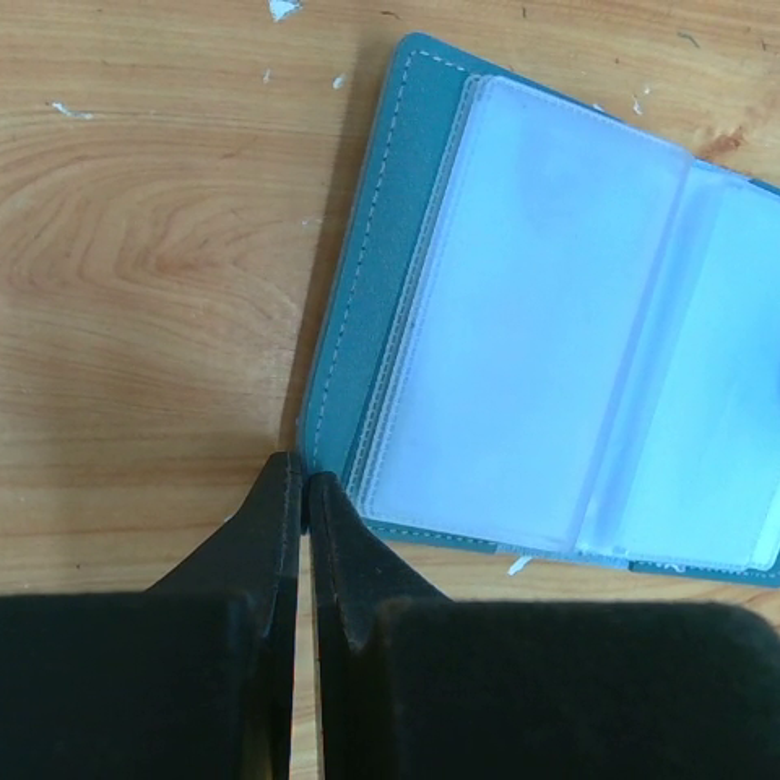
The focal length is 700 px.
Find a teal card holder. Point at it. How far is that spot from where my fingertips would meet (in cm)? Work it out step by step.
Where the fingertips would meet: at (311, 484), depth ≈ 14.9 cm
Teal card holder: at (597, 296), depth ≈ 16.0 cm
Forward = object depth − fingertip depth = 16.0 − 14.9 = 1.1 cm
Right of the fingertips ≈ 6.5 cm
Down from the fingertips ≈ -4.1 cm
Straight-line distance = √(forward² + right² + down²) = √(1.1² + 6.5² + (-4.1)²) = 7.8 cm
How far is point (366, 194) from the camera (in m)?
0.144
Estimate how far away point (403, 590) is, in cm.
8.3
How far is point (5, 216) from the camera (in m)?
0.128
